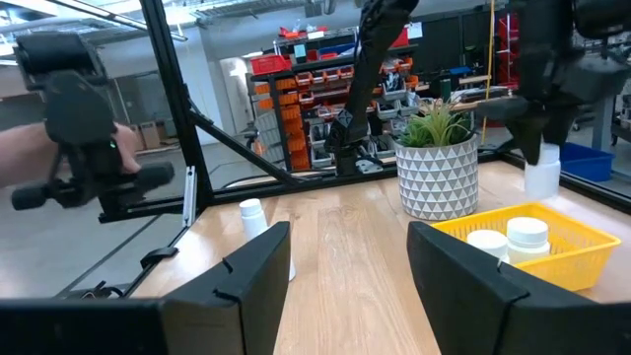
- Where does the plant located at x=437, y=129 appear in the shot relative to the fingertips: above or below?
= above
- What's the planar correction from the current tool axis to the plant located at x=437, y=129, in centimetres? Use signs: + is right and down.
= 17.5, 4.8
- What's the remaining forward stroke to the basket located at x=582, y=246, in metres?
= 0.197
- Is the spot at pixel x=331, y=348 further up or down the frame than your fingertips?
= down
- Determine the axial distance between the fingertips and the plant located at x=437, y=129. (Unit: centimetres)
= 40.1
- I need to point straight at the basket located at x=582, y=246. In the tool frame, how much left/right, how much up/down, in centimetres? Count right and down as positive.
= 27.2, 13.1
